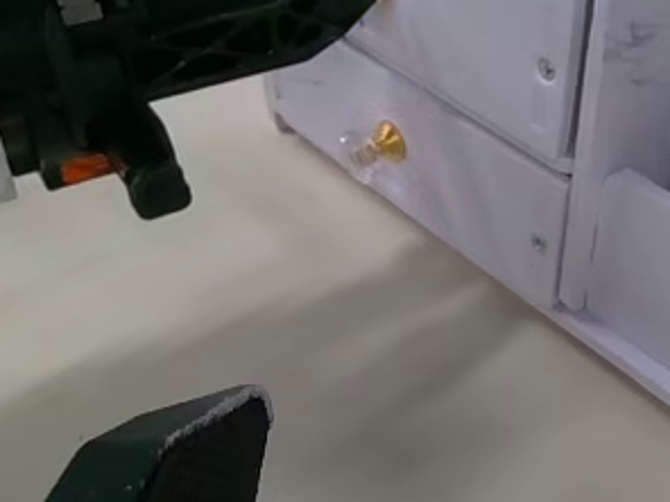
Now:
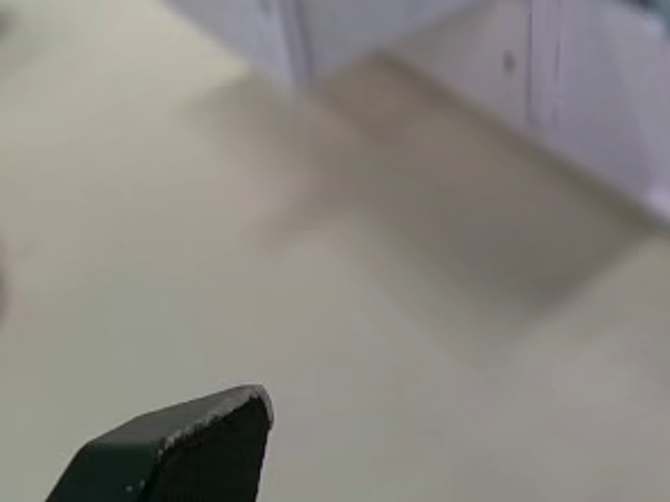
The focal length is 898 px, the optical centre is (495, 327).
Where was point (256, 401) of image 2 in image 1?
on the gripper
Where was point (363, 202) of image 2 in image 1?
[364, 389]
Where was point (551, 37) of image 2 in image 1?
[589, 223]
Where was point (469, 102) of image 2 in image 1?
[487, 274]
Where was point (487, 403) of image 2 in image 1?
out of view
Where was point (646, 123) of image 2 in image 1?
out of view
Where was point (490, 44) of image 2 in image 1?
[517, 220]
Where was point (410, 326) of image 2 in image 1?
out of view
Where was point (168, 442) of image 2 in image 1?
on the gripper
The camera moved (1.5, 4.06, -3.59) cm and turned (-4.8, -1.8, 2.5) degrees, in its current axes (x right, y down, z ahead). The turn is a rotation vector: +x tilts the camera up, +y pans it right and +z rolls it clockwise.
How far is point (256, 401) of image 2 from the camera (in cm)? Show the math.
Same point in image 1: it moves with the camera, so can't triangulate
Depth by eye ≈ 9.8 cm
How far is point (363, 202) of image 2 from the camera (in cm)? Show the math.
Same point in image 1: (364, 389)
Lens distortion: small
Without the rotation = (364, 389) rotated by (4.8, 1.8, -2.5) degrees = (394, 319)
Disparity in y = 319 - 202 = 117 px
Pixels from centre = 319 - 327 = -8 px
Depth = (focal length × move down - pixels from centre × move ahead) / disparity = (898 × 4.06 - (-8) × (-3.59)) / 117 = (3645.88 - 28.72) / 117 = 3617.16 / 117 = 30.9 cm
